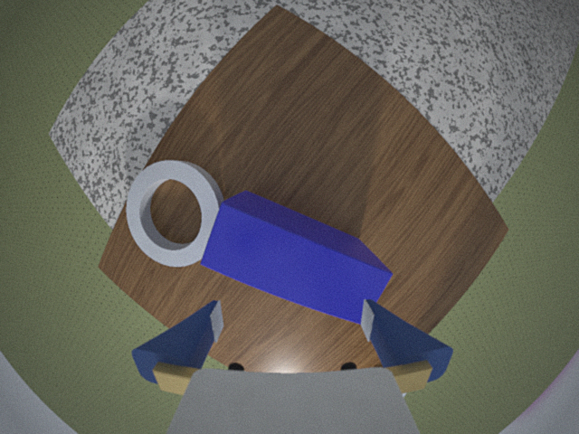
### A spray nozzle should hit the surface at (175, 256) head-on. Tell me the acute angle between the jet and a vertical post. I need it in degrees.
0

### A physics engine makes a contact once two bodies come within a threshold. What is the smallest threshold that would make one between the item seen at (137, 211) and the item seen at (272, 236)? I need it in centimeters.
0.8

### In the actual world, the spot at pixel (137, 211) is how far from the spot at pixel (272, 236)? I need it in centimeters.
17.0

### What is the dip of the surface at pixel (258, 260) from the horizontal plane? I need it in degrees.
0

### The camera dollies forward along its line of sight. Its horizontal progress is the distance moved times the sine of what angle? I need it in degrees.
11

